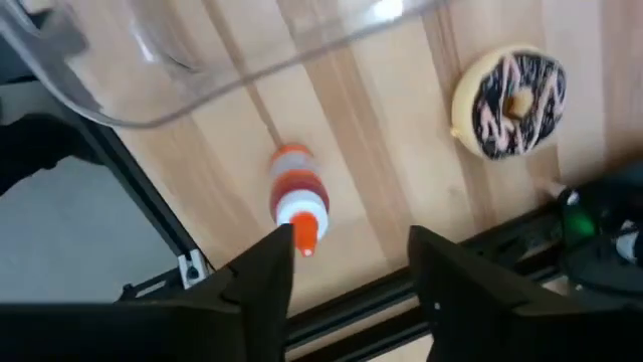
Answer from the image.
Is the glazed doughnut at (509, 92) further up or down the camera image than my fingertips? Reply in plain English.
The glazed doughnut at (509, 92) is further up in the camera image.
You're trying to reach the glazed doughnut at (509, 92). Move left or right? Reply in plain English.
The side of the gripper that the glazed doughnut at (509, 92) is on is the right.
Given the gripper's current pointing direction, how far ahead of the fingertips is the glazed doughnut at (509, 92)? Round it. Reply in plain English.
Counting only the direction the gripper points, the glazed doughnut at (509, 92) is ahead of the jaw tips by 0.14 m.
